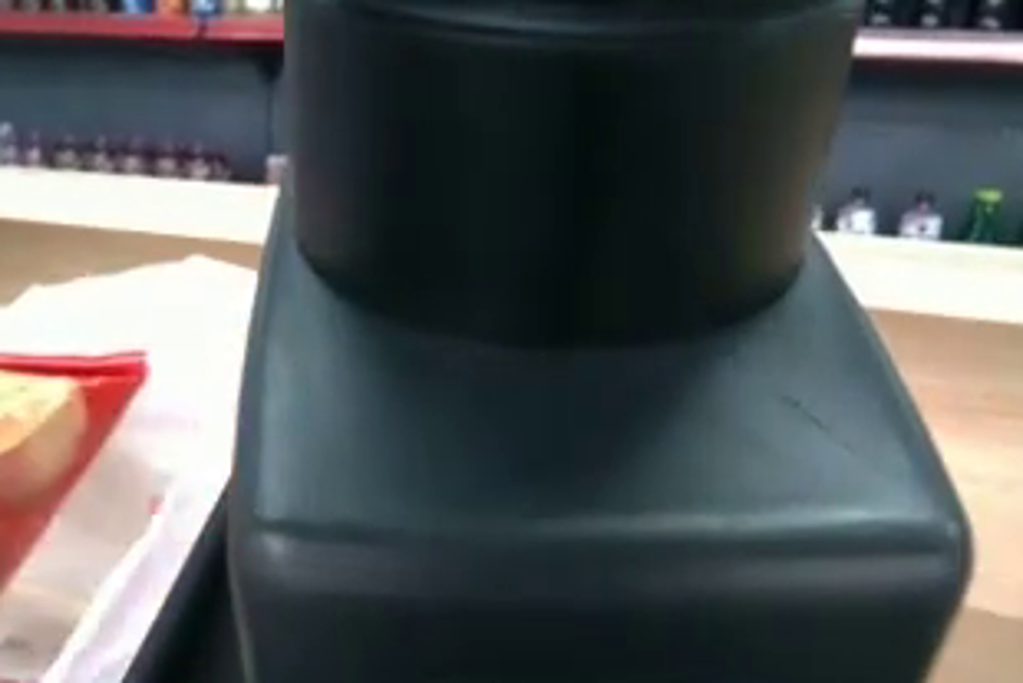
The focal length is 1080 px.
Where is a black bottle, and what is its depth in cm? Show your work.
Position in the image: (602, 552)
Edges: (239, 452), (932, 452)
Size in pixels = 932 - 239 = 693 px
Actual size ≈ 3.7 cm
Distance = focal length * actual size / size in pixels = 1080 * 3.7 / 693 = 5.8 cm
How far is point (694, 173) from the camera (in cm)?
5.8
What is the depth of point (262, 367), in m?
0.06
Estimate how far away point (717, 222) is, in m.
0.06
